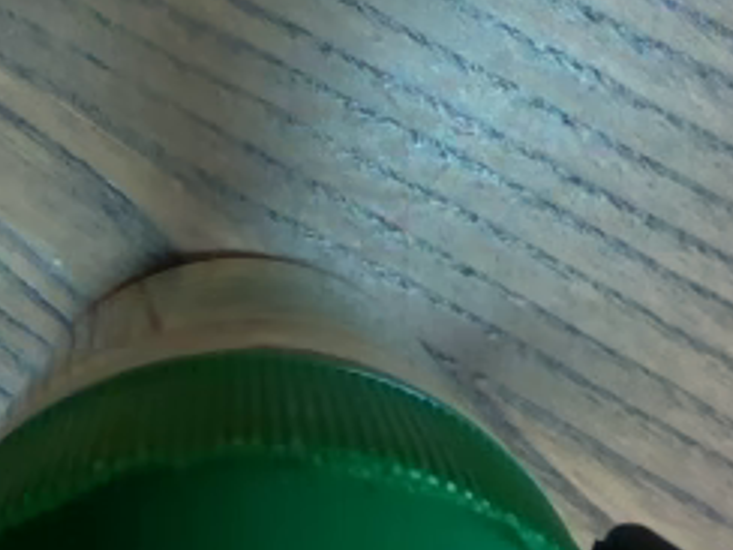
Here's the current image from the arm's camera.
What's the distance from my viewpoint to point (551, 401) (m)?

0.159 m

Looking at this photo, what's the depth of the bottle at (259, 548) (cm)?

6.6 cm

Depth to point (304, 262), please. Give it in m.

0.149 m

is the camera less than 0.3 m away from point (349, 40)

Yes

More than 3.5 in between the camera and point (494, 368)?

Yes

